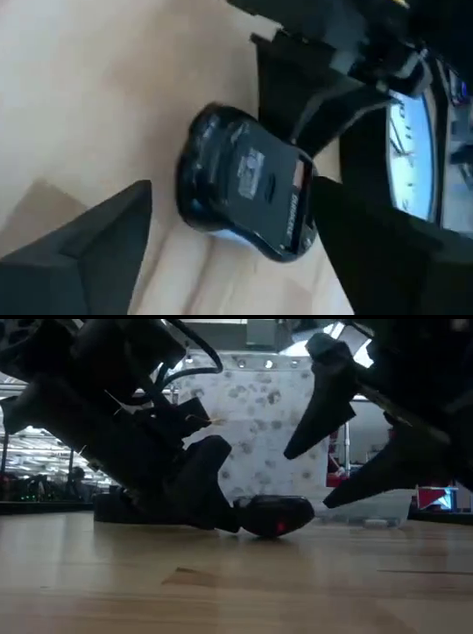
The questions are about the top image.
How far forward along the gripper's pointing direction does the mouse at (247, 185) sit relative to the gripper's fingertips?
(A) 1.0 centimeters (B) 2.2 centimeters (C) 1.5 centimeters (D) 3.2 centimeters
D
